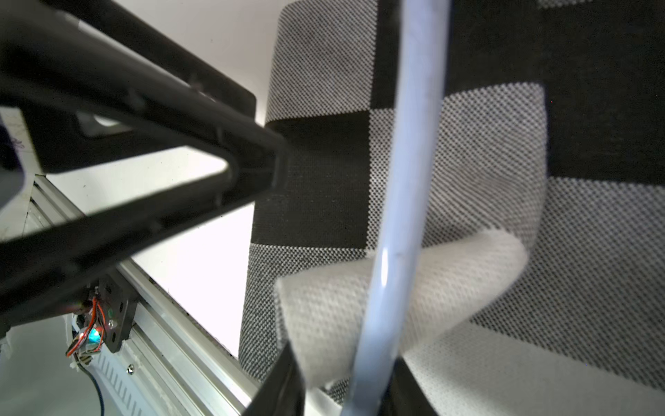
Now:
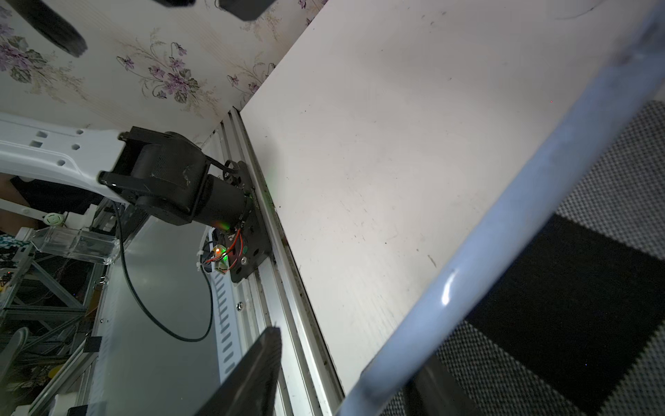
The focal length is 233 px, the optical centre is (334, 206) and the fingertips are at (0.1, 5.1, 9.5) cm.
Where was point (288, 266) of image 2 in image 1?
[163, 299]
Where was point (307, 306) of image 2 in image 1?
[195, 323]
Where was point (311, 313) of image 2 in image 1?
[201, 328]
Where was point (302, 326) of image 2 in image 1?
[200, 348]
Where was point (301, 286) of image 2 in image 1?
[180, 308]
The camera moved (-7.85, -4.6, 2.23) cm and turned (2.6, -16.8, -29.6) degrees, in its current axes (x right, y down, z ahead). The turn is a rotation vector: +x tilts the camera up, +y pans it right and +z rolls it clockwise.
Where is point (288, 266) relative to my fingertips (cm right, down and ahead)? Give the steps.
Same point in image 1: (163, 299)
Lens distortion: small
With the camera's turn undone = (163, 299) rotated by (-2.6, 16.8, 29.6) degrees = (227, 228)
Disparity in x = 227 - 288 = -61 px
Pixels from centre = 227 - 334 = -107 px
Depth = (focal length · move right - pixels from centre · move ahead) / disparity = (233 · (-7.85) - (-107) · 2.23) / (-61) = (-1829.05 - (-238.61)) / (-61) = -1590.44 / (-61) = 26.1 cm
Right of the camera ≈ -5.2 cm
Down from the camera ≈ 6.2 cm
Offset = (right, down, depth) - fingertips = (-5.2, 6.2, 26.1) - (0.1, 5.1, 9.5) = (-5.3, 1.1, 16.6) cm
Between the fingers? no
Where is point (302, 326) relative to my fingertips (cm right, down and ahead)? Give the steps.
Same point in image 1: (200, 348)
Lens distortion: small
With the camera's turn undone = (200, 348) rotated by (-2.6, 16.8, 29.6) degrees = (229, 282)
Disparity in x = 229 - 302 = -73 px
Pixels from centre = 229 - 334 = -105 px
Depth = (focal length · move right - pixels from centre · move ahead) / disparity = (233 · (-7.85) - (-105) · 2.23) / (-73) = (-1829.05 - (-234.15)) / (-73) = -1594.9 / (-73) = 21.8 cm
Right of the camera ≈ -3.1 cm
Down from the camera ≈ 10.5 cm
Offset = (right, down, depth) - fingertips = (-3.1, 10.5, 21.8) - (0.1, 5.1, 9.5) = (-3.2, 5.4, 12.3) cm
Between the fingers? no
